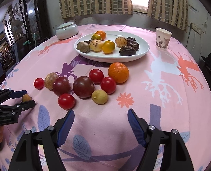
From the look of it, the point at (72, 138) is 11.3cm from the camera.
From the look of it, the orange seen at (118, 72) is 16.6cm from the camera.
From the look of it, the point at (128, 16) is 72.5cm from the camera.
